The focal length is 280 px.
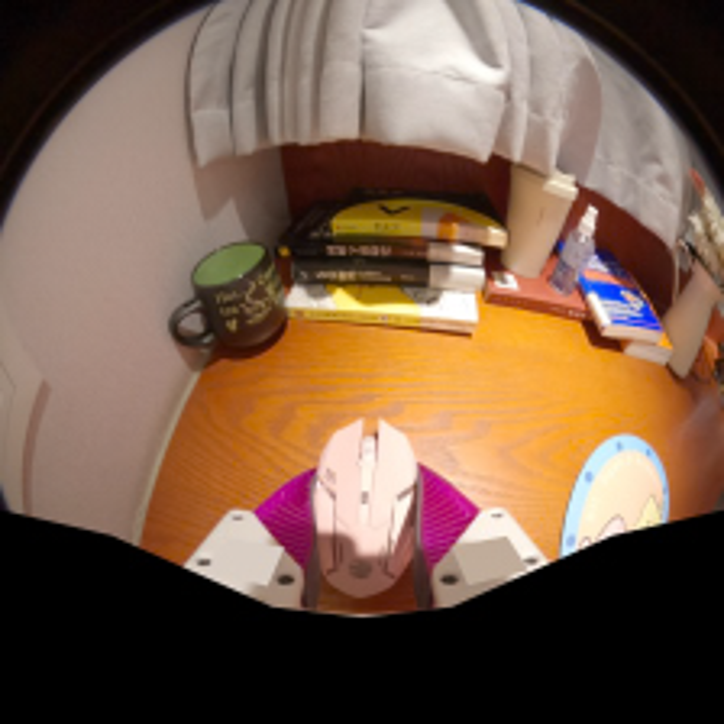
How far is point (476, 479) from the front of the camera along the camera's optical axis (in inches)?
7.97

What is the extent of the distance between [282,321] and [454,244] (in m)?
0.206

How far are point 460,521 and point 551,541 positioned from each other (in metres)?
0.164

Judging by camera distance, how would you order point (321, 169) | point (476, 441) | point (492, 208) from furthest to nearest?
1. point (321, 169)
2. point (492, 208)
3. point (476, 441)

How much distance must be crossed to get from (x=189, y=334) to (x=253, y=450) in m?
0.141

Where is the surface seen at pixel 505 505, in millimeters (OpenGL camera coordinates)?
(116, -117, -185)

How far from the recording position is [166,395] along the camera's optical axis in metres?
0.230

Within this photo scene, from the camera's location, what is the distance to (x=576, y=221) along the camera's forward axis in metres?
0.330

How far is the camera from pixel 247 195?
1.000ft

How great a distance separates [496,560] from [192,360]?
312mm

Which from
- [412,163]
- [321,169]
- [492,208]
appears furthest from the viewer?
[321,169]

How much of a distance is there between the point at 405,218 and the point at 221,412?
0.944 ft

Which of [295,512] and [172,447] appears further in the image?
[172,447]

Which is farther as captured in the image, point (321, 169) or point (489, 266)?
point (321, 169)

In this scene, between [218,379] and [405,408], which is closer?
[405,408]

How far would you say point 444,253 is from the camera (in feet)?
0.928

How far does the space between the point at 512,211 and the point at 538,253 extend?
0.064 metres

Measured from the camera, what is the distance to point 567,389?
24.8 cm

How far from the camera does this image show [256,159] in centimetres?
29.7

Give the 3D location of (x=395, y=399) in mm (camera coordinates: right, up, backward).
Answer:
(30, -34, -255)

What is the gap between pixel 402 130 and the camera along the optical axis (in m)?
0.145

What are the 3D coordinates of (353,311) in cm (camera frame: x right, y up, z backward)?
(-0.9, 5.3, -30.1)

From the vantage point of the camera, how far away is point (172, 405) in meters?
0.241
